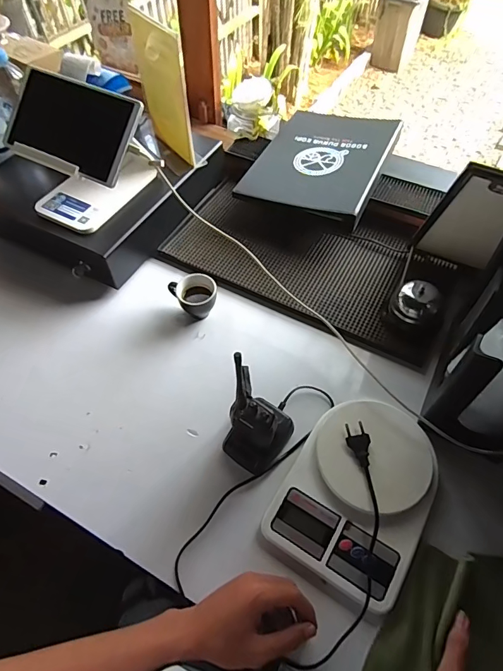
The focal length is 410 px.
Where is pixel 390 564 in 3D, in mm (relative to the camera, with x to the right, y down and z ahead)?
(158, 260, 465)

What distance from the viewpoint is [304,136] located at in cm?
85.7

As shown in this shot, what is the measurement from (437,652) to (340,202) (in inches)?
24.97

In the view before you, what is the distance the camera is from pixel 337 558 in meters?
0.47

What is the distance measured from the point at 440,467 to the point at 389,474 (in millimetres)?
78

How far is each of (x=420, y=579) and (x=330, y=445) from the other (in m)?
0.17

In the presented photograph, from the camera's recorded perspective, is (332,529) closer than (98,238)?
Yes

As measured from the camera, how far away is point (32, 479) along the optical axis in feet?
1.74

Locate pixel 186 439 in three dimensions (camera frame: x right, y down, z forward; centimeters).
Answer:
(-9.0, 14.4, 56.6)

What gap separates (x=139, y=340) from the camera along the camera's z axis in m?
0.65

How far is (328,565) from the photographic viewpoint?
0.47 metres

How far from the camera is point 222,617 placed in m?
0.40

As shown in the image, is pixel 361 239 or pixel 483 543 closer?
pixel 483 543

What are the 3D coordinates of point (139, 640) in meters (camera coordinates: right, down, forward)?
(-0.108, 0.292, 0.393)

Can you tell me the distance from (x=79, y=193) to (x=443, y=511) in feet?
2.42

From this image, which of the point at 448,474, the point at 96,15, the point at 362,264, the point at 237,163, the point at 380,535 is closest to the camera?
the point at 380,535

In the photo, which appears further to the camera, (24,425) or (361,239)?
(361,239)

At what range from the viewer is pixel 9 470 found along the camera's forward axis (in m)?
0.54

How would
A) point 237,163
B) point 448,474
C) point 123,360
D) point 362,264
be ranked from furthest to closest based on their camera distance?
point 237,163, point 362,264, point 123,360, point 448,474

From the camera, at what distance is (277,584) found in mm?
427

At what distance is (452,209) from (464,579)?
20.44 inches

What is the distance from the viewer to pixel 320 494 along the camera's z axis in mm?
505

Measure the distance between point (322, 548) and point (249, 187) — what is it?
606 millimetres
